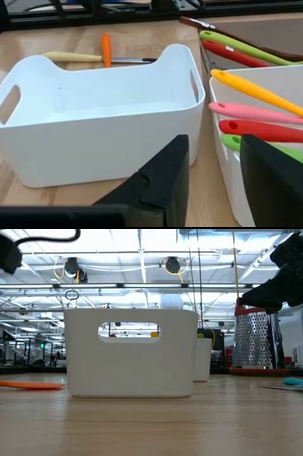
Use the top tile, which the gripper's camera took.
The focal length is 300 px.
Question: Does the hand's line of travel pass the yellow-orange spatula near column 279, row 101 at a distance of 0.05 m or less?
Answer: Nope.

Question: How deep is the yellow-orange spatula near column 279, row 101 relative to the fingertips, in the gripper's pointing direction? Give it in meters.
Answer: 0.171 m.

